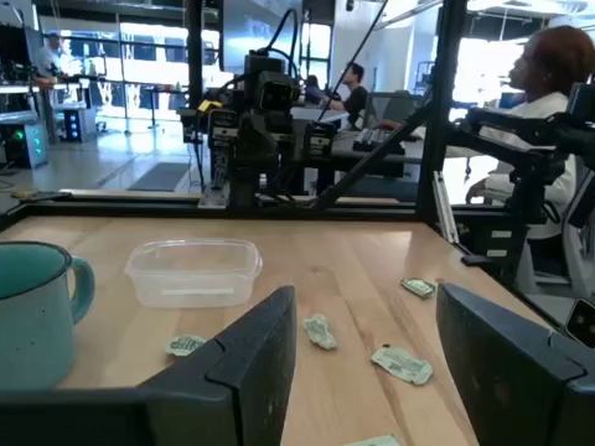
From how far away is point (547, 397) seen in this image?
0.058 meters

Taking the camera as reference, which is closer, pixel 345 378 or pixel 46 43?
pixel 345 378

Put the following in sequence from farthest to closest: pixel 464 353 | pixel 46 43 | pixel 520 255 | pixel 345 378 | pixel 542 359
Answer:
pixel 46 43 > pixel 520 255 > pixel 345 378 > pixel 464 353 > pixel 542 359

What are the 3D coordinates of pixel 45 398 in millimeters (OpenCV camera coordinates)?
(-22, 15, 36)

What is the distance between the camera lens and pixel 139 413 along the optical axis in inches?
1.42

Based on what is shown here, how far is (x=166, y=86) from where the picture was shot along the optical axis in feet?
15.708

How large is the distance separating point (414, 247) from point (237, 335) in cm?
62.5

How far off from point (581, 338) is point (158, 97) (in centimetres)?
512.2

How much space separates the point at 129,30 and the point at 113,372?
17.304 ft

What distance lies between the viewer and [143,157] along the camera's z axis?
4.409 m

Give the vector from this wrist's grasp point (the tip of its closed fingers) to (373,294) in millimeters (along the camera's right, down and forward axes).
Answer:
(79, 70, 393)

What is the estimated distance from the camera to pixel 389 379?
35.0 centimetres

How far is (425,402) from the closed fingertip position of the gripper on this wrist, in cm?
26.8

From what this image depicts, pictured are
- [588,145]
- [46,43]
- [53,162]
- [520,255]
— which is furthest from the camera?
[46,43]

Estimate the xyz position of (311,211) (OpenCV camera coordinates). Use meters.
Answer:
(0.029, -0.023, 0.779)

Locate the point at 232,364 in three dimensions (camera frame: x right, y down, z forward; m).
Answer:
(-0.010, 0.023, 0.065)

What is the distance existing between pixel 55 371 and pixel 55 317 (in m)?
0.046

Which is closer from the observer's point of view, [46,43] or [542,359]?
[542,359]

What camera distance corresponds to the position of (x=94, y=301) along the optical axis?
1.509 feet

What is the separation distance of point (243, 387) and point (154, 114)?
17.166 ft

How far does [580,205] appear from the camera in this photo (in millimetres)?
722

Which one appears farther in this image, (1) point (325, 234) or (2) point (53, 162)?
(2) point (53, 162)

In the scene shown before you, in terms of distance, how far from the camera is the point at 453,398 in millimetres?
329

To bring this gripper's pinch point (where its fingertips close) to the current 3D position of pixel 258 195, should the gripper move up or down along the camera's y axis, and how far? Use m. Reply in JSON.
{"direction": "up", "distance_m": 0.076}

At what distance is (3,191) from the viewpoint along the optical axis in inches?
126.02

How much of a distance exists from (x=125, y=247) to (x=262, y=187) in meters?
0.299

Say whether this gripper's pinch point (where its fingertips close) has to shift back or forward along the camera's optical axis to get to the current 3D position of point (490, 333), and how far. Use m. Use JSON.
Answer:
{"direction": "back", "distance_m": 0.034}
